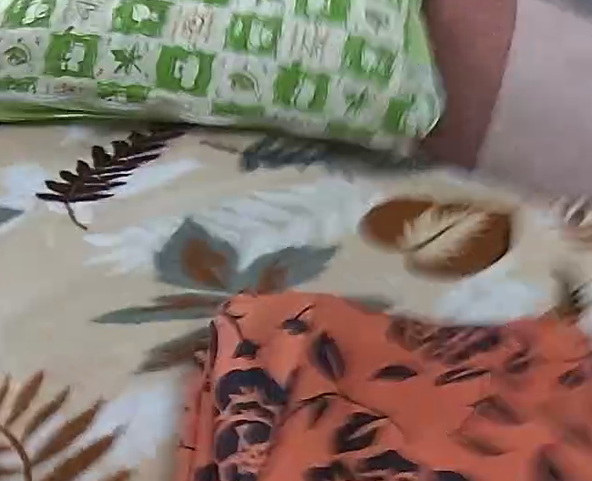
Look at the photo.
Straight-line distance, the folded orange floral cloth @ <421, 474> to the green checked pillow @ <193, 18>: 15.3 inches.
The distance from the camera to the green checked pillow @ <193, 18> is 17.2 inches.
In the real scene, the spot at pixel <209, 467> and the spot at pixel <535, 210> are separated by 17.6 inches, point to point.
